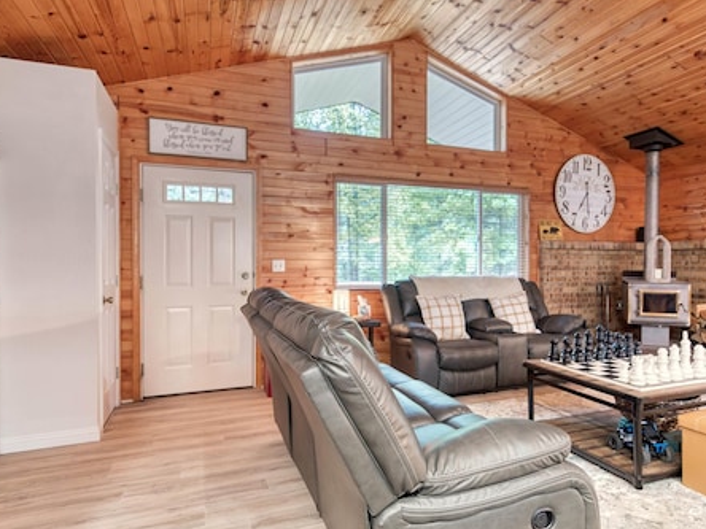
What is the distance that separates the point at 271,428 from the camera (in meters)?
3.59

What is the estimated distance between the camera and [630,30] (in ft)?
13.3

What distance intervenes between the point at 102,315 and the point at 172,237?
1134 millimetres

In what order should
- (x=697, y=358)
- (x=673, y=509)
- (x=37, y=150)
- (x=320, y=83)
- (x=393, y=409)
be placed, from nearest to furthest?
(x=393, y=409) → (x=673, y=509) → (x=697, y=358) → (x=37, y=150) → (x=320, y=83)

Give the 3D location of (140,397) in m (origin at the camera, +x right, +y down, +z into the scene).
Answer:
(-1.79, 1.15, 4.48)

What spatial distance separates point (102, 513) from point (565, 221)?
211 inches

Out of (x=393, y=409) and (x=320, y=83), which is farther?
(x=320, y=83)

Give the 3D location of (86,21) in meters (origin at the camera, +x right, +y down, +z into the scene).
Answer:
(-1.62, -1.50, 3.39)

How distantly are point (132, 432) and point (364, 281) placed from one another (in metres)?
2.52

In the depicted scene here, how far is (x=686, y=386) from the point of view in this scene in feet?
8.21

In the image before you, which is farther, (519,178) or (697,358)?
(519,178)

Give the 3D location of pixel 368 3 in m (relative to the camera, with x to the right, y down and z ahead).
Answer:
(0.14, -2.11, 4.18)

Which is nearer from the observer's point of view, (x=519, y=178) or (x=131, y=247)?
(x=131, y=247)

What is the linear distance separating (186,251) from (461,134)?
3.19m

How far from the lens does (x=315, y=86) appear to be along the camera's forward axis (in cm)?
517

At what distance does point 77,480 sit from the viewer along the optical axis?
9.21 ft

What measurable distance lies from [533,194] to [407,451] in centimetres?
509

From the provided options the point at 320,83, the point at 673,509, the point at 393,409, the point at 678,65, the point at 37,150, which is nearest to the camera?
the point at 393,409

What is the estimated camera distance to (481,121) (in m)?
5.79

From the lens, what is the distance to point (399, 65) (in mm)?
5317

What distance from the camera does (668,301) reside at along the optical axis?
507cm

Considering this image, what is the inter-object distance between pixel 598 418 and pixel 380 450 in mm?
2799

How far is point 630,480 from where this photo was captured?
2.37 metres
